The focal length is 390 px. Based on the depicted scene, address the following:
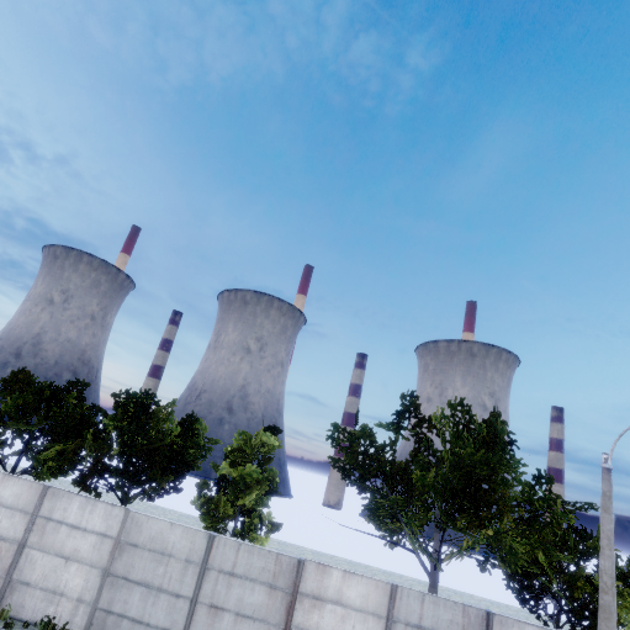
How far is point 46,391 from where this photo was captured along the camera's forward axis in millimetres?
16118

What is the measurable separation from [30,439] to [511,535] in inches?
817

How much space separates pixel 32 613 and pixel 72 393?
8.49 meters

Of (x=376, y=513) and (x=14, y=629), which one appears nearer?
(x=14, y=629)

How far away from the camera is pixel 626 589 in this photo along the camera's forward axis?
15.2 m

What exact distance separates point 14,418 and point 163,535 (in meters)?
9.36

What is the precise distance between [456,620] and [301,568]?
15.9 feet

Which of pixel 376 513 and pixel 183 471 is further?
pixel 183 471

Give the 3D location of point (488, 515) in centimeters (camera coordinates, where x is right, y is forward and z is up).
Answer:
(530, 1224, -628)

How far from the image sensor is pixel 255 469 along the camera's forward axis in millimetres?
17265

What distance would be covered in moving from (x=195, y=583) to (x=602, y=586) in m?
11.6

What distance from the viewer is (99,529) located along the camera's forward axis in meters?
11.8

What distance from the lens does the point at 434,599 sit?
11790mm

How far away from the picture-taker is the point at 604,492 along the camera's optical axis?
12.0m

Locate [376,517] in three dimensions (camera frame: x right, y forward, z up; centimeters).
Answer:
(248, 1607, -846)

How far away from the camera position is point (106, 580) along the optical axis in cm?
1128

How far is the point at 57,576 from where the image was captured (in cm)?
1127

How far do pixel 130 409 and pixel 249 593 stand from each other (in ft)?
31.4

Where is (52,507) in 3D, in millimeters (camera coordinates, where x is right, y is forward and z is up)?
(-8608, 11970, -6351)

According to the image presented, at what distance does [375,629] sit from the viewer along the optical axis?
1138 cm

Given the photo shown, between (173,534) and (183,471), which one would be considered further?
(183,471)
